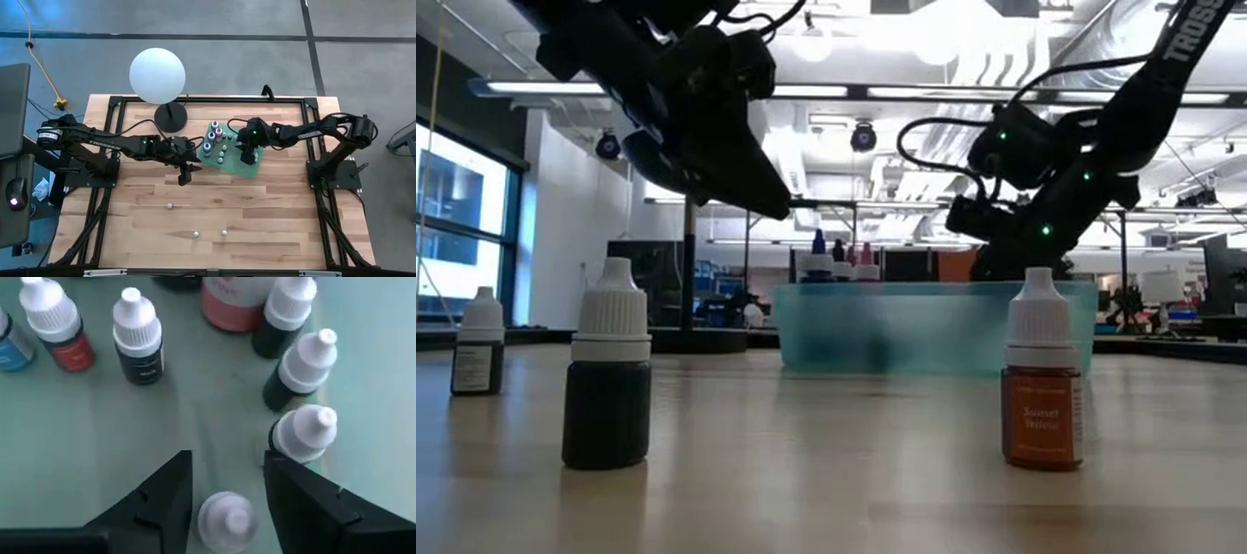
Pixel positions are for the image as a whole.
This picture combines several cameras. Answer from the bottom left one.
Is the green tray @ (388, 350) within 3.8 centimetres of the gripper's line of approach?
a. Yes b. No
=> b
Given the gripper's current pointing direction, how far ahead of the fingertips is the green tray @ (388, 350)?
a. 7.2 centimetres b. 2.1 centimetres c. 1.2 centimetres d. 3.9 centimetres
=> a
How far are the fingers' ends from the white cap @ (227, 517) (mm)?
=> 21 millimetres
